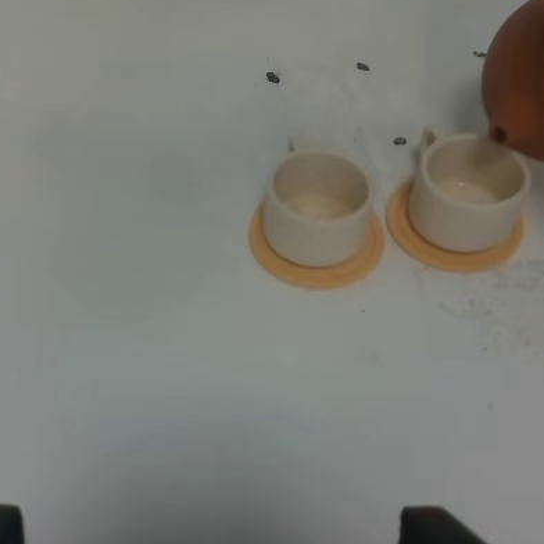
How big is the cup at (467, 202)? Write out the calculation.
True size ≈ 6.3 cm
Edges: (457, 252), (481, 138)
Apparent size = sqrt((481 - 457)^2 + (252 - 138)^2) = 116 px
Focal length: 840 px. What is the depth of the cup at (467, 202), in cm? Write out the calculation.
Distance from the camera = focal length * true size / apparent size = 840 * 6.3 / 116 = 45.6 cm
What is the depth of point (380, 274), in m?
0.446
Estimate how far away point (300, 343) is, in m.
0.419
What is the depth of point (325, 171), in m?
0.451
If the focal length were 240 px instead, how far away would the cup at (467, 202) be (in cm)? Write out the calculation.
Distance from the camera = focal length * true size / apparent size = 240 * 6.3 / 116 = 13.0 cm
